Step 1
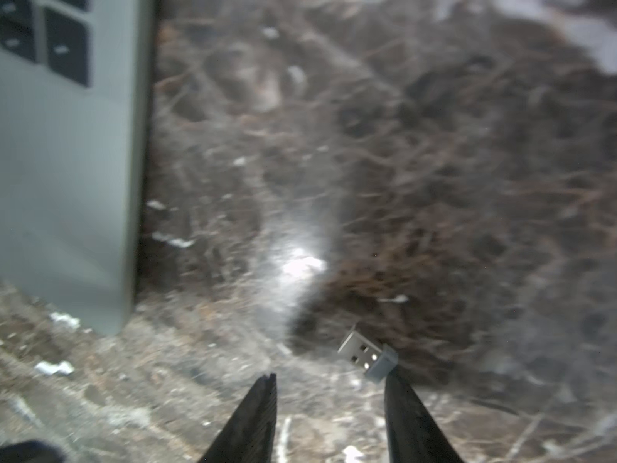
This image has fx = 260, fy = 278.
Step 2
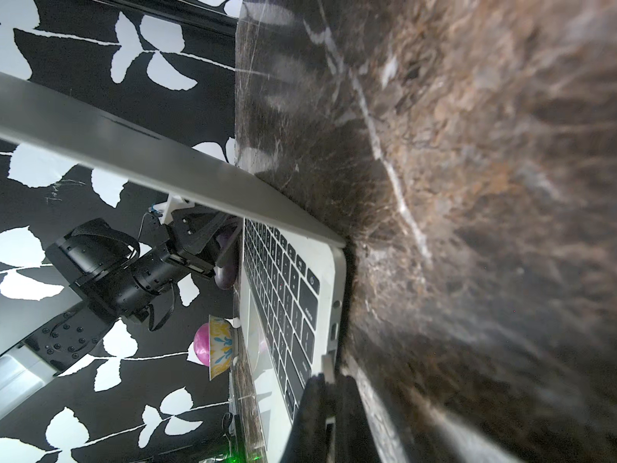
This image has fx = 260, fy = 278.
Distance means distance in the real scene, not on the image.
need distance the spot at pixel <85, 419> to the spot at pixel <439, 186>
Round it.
92 cm

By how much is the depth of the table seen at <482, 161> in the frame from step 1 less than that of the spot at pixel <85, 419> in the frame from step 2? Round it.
58 cm

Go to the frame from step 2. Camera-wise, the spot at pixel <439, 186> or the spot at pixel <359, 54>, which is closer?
The spot at pixel <439, 186>

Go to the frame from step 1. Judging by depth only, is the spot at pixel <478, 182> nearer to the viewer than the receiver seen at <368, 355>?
Yes

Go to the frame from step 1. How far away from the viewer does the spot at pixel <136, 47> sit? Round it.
8 cm

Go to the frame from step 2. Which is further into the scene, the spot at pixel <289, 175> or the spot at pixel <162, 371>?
The spot at pixel <162, 371>

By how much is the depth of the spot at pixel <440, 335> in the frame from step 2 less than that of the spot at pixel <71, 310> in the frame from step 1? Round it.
6 cm

